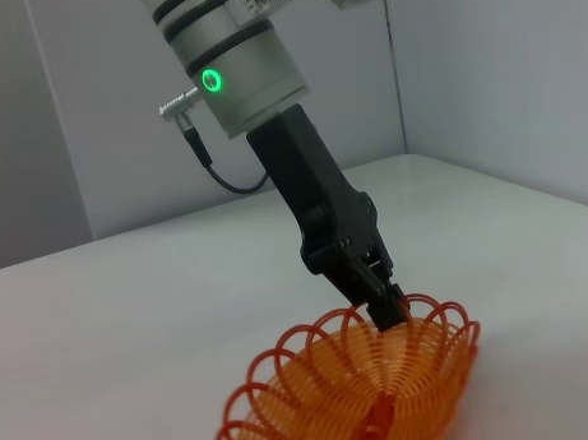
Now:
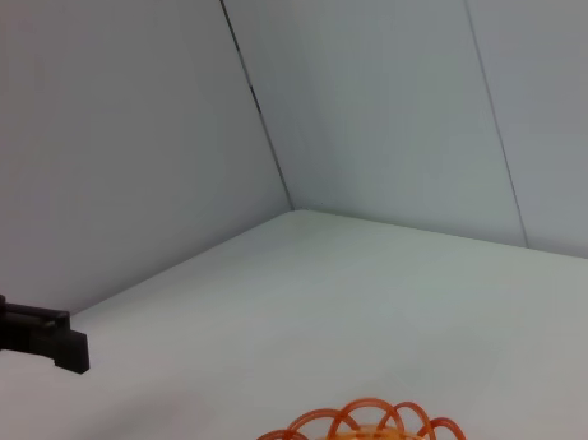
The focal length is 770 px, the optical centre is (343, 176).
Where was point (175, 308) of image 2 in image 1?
[283, 224]
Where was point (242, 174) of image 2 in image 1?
[363, 109]
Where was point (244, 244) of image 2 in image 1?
[354, 177]
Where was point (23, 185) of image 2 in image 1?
[160, 83]
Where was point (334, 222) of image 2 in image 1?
[447, 171]
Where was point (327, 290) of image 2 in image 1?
[436, 233]
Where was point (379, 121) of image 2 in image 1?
[516, 76]
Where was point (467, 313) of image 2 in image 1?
[581, 278]
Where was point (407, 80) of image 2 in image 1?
[556, 37]
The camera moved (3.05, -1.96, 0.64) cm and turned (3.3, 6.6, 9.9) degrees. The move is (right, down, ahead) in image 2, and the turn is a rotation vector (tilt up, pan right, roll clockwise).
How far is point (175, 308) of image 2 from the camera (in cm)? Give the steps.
Match in image 1: (283, 224)
Lens distortion: small
Corrected for the turn = (283, 224) rotated by (-3.3, -6.6, -9.9) degrees = (206, 287)
Shift in x = 206 − 175 = 31 px
Pixels from centre = 206 − 343 = -137 px
Depth = (focal length × move right − pixels from centre × move ahead) ÷ shift = (770 × 3.05 − (-137) × 0.64) ÷ 31 = (2348.5 − (-87.68)) ÷ 31 = 2436.18 ÷ 31 = 78.6 cm
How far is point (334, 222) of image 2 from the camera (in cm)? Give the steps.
Match in image 1: (447, 171)
Lens distortion: small
Corrected for the turn = (447, 171) rotated by (-3.3, -6.6, -9.9) degrees = (360, 205)
Shift in x = 360 − 334 = 26 px
Pixels from centre = 360 − 343 = 17 px
Depth = (focal length × move right − pixels from centre × move ahead) ÷ shift = (770 × 3.05 − 17 × 0.64) ÷ 26 = (2348.5 − 10.88) ÷ 26 = 2337.62 ÷ 26 = 89.9 cm
